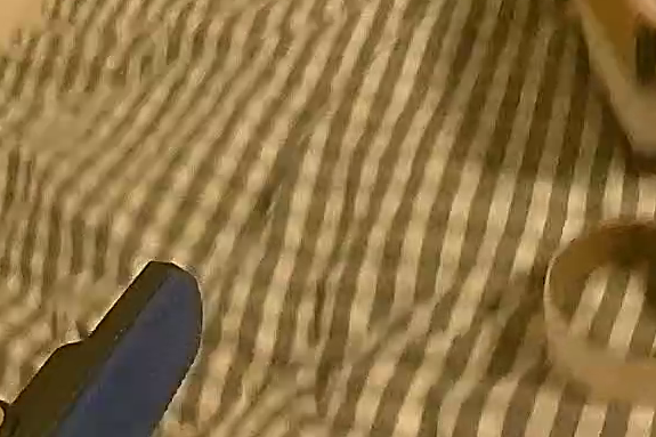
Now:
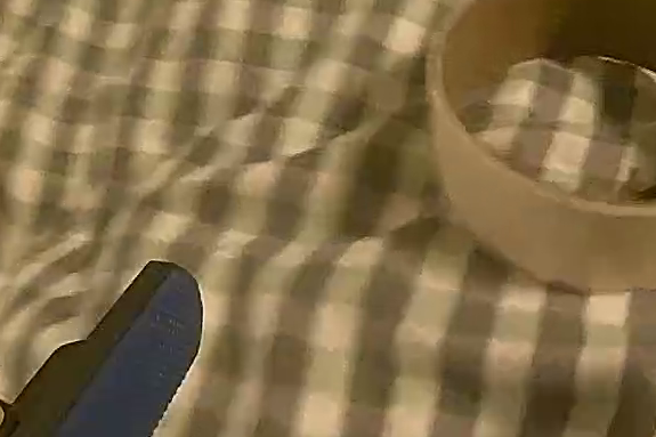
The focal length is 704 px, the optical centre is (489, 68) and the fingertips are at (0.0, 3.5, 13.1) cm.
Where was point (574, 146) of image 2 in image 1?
[629, 321]
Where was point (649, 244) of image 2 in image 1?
out of view
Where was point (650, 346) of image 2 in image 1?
out of view
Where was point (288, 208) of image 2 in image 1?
[457, 361]
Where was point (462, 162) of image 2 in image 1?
[561, 337]
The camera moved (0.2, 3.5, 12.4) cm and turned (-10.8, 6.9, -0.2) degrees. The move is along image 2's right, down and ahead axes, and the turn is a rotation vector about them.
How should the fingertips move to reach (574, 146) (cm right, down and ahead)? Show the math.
In image 1: (629, 321)
Lens distortion: too large to triangulate
Estimated depth ≈ 17.5 cm
Right of the camera = (x - centre x) · depth / focal length = (574 - 489) · 17.5 / 704 = 2.1 cm
Down from the camera = (y - centre y) · depth / focal length = (146 - 68) · 17.5 / 704 = 1.9 cm
Offset = (right, down, depth) - fingertips = (2.1, 1.9, 17.5) - (0.0, 3.5, 13.1) = (2.1, -1.6, 4.4) cm
Between the fingers? no
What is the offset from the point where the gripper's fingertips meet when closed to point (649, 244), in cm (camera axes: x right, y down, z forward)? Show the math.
In image 1: out of view, so can't triangulate
Estimated depth ≈ 13.7 cm
Right of the camera ≈ 3.3 cm
Down from the camera ≈ 3.6 cm
Offset = (right, down, depth) - fingertips = (3.3, 3.6, 13.7) - (0.0, 3.5, 13.1) = (3.3, 0.1, 0.6) cm
Between the fingers? maybe
